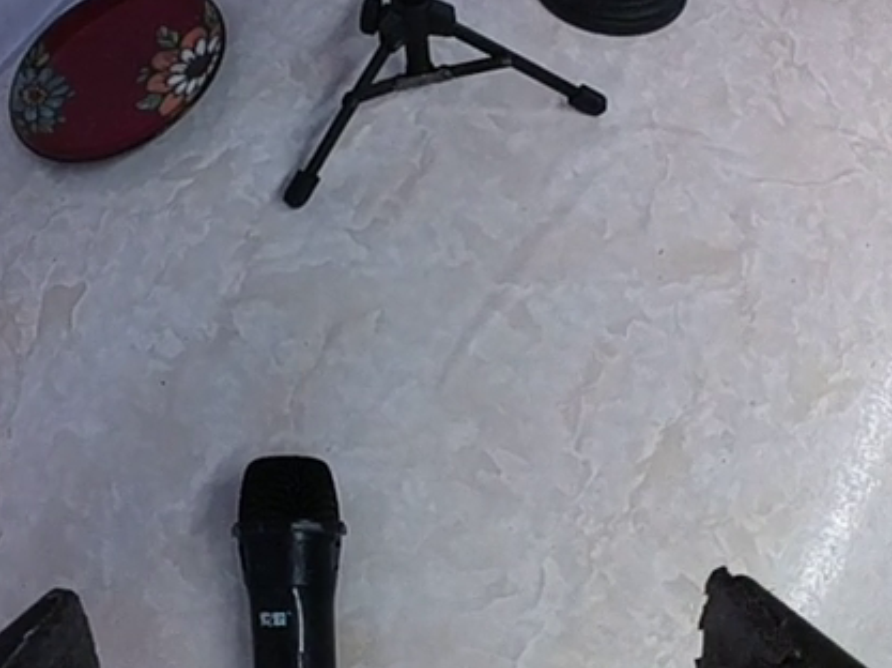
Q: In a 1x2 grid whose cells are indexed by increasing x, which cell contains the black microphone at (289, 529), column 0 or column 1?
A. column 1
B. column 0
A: B. column 0
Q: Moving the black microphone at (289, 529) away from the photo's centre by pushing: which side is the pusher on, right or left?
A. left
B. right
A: B. right
